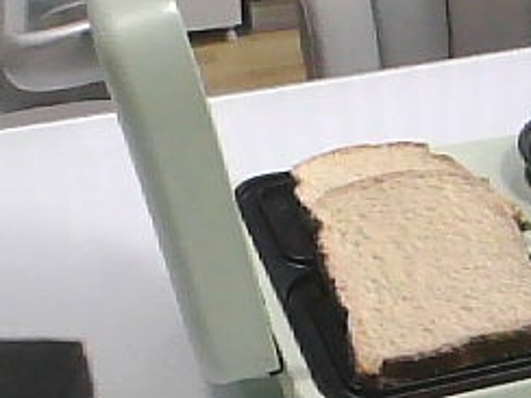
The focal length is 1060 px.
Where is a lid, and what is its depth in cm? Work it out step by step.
Pixel: (138, 27)
Edge pixels: (130, 156), (213, 129)
Span in the image = sqrt((213 - 130)^2 + (156 - 129)^2) = 87 px
Physical span ≈ 3.2 cm
Distance = focal length * physical span / span in the image = 1060 * 3.2 / 87 = 39.0 cm
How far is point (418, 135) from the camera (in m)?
0.870
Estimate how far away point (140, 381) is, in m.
0.577
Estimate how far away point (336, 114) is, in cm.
92.0
